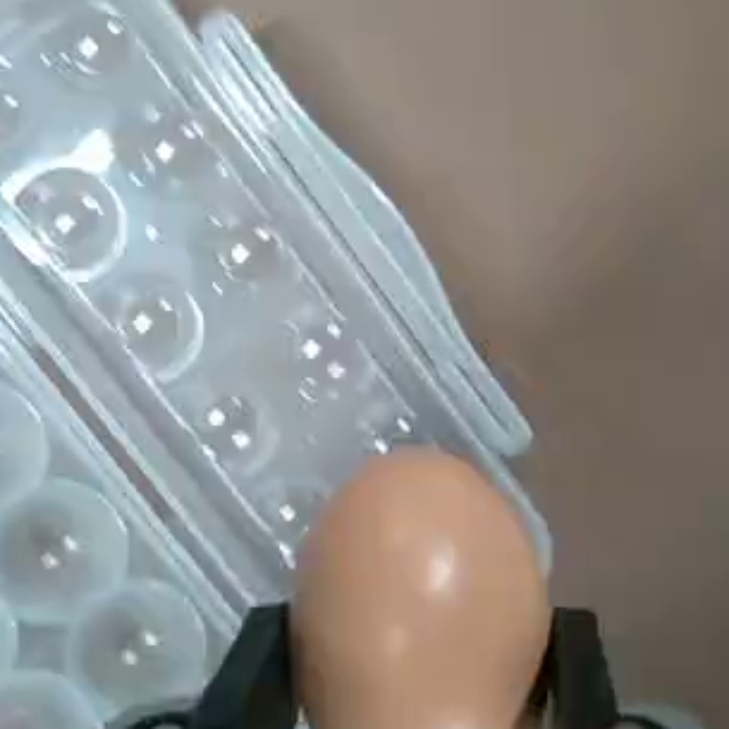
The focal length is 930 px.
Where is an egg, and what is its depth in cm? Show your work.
Pixel: (419, 608)
Edges: (292, 634), (546, 634)
Size in the image = 546 − 292 = 254 px
Physical size ≈ 3.9 cm
Depth = focal length × physical size / size in the image = 930 × 3.9 / 254 = 14.3 cm
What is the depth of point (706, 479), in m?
0.386
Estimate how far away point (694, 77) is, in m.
0.369
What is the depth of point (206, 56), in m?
0.330
